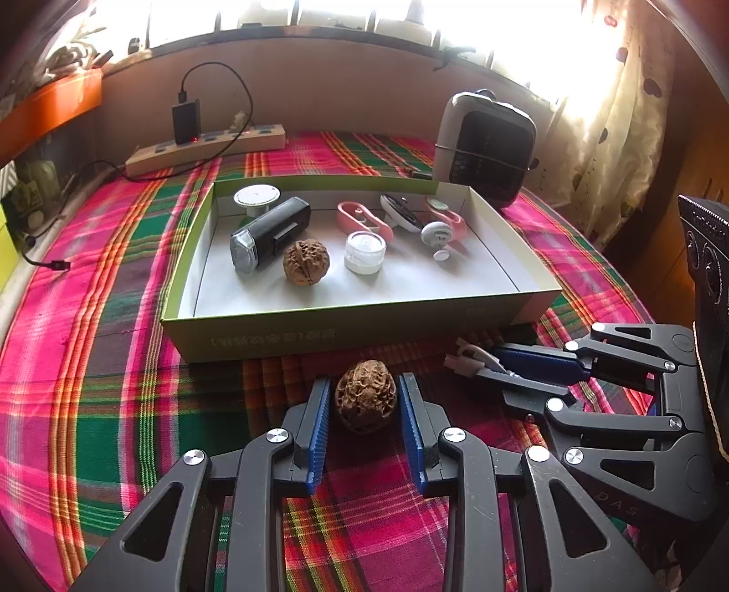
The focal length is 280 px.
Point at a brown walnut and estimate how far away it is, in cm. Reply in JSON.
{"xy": [366, 400], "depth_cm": 10.2}
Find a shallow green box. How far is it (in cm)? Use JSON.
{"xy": [355, 327], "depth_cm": 13.2}
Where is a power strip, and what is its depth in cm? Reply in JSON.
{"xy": [205, 145], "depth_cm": 29.9}
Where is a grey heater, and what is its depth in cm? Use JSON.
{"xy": [485, 147], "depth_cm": 24.8}
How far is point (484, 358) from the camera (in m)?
0.135
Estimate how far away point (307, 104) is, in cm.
40.4
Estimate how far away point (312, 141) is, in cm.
39.6
